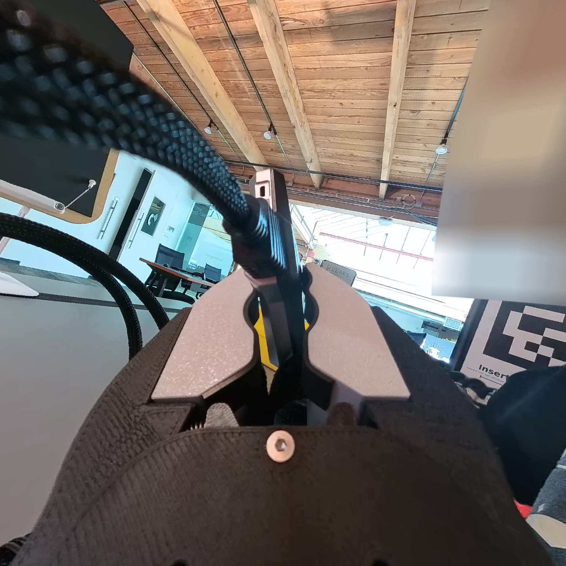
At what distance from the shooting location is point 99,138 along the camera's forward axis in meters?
0.041

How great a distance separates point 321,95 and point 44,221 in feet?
14.338

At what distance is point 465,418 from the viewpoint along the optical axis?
2.28 inches

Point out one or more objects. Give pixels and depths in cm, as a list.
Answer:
- black switch (275, 245): 8.8 cm
- wooden plank ceiling (337, 76): 270.6 cm

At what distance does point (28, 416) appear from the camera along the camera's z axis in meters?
0.169

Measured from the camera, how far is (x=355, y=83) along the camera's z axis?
2.709 metres

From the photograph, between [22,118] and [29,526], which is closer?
[22,118]

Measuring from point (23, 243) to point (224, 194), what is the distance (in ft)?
16.863

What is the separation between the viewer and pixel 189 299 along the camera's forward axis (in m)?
3.132

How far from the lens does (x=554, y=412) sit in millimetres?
278

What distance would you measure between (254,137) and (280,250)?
16.494ft

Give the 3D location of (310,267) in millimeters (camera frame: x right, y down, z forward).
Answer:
(14, -8, 120)

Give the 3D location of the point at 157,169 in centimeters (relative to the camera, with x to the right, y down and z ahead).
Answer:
(-251.6, -226.2, 475.2)

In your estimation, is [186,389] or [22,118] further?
[186,389]

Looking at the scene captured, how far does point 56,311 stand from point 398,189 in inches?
192.10

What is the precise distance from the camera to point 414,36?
210.9cm

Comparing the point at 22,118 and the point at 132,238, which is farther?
the point at 132,238

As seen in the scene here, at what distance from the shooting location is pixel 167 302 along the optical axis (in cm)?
81.3
